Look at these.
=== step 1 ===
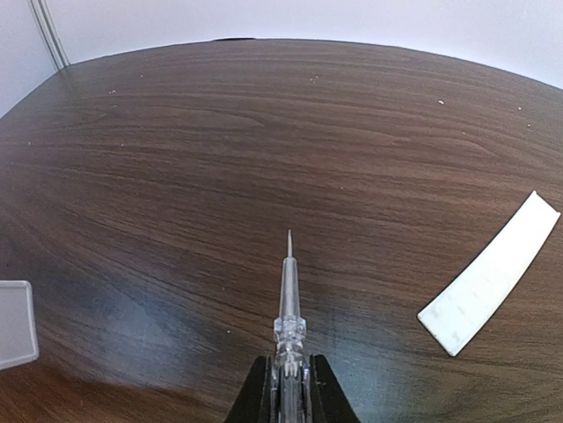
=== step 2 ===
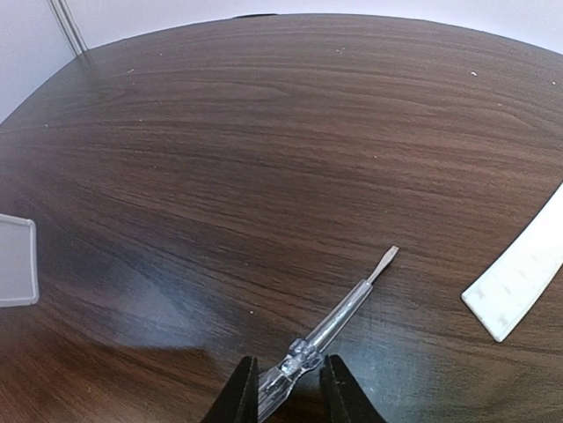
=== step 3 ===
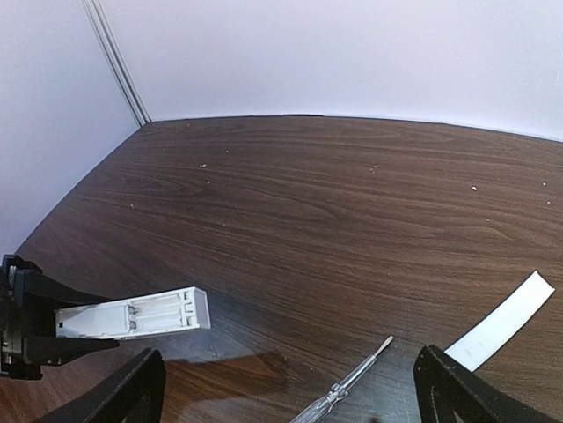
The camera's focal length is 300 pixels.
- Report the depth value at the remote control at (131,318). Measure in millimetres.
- 193 millimeters.
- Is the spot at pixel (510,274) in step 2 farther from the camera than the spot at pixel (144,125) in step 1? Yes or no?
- No.
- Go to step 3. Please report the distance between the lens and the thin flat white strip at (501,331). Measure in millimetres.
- 196 millimeters.
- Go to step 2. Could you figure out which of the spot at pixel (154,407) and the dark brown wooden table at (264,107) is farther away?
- The dark brown wooden table at (264,107).
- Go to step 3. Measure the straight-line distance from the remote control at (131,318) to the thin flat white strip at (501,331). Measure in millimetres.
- 302 millimeters.
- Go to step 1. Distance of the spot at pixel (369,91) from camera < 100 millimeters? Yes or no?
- No.
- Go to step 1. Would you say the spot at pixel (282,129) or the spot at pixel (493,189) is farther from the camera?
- The spot at pixel (282,129).
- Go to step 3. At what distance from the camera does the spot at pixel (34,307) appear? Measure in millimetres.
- 173 millimeters.
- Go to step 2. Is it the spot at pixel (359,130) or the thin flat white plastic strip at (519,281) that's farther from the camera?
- The spot at pixel (359,130).
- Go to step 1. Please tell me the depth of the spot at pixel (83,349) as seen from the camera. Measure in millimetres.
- 130 millimeters.
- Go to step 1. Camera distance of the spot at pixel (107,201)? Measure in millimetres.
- 206 millimeters.
